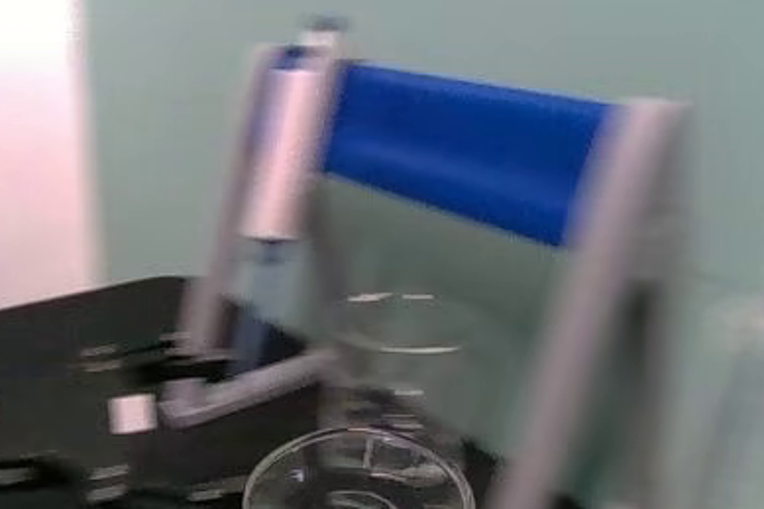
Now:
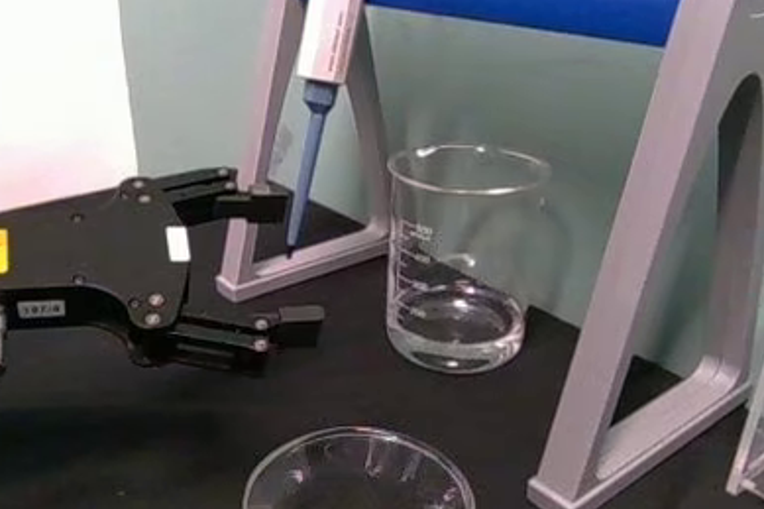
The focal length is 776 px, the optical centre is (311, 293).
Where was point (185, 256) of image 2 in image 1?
[146, 426]
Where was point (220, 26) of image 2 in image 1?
[183, 146]
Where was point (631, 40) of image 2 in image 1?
[543, 239]
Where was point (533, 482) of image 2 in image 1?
out of view
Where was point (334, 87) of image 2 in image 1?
[288, 245]
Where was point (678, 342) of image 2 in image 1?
[597, 486]
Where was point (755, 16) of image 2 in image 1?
[650, 237]
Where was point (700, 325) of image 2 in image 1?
[615, 472]
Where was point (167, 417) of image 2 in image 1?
out of view
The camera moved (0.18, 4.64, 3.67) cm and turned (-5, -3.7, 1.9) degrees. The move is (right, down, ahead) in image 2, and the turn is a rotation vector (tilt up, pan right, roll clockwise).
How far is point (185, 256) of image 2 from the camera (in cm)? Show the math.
Match in image 1: (146, 426)
Lens distortion: small
Without the rotation = (146, 426) rotated by (5, 3.7, -1.9) degrees = (203, 360)
Shift in y = 360 − 256 = 104 px
Pixels from centre = 360 − 293 = 67 px
Depth = (focal length × move down − pixels from centre × move ahead) / shift = (776 × 4.64 − 67 × 3.67) / 104 = (3600.64 − 245.89) / 104 = 3354.75 / 104 = 32.3 cm
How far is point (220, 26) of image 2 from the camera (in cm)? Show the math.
Match in image 1: (183, 146)
Lens distortion: small
Without the rotation = (183, 146) rotated by (5, 3.7, -1.9) degrees = (226, 80)
Shift in y = 80 − 26 = 54 px
Pixels from centre = 80 − 293 = -213 px
Depth = (focal length × move down − pixels from centre × move ahead) / shift = (776 × 4.64 − (-213) × 3.67) / 54 = (3600.64 − (-781.71)) / 54 = 4382.35 / 54 = 81.2 cm
